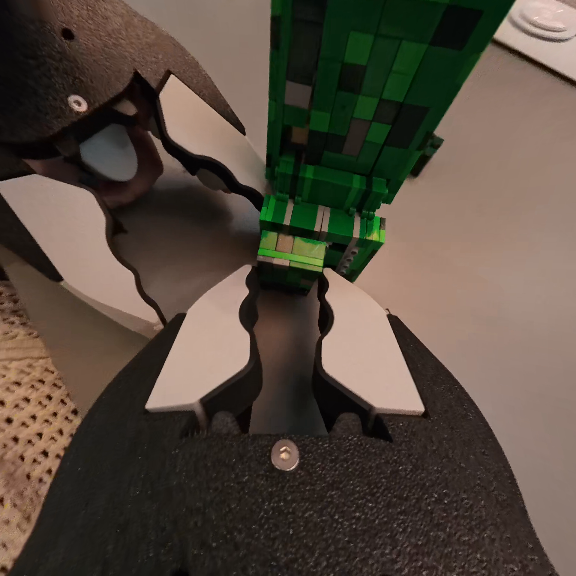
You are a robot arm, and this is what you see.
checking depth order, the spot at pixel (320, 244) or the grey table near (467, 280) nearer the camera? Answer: spot at pixel (320, 244)
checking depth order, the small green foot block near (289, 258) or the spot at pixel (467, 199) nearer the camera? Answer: small green foot block near (289, 258)
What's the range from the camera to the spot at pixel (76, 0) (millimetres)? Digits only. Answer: 90
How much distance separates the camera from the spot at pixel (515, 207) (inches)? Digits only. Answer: 7.9
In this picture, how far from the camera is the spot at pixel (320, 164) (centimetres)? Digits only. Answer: 11.5
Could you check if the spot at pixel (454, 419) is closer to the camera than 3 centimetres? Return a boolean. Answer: False
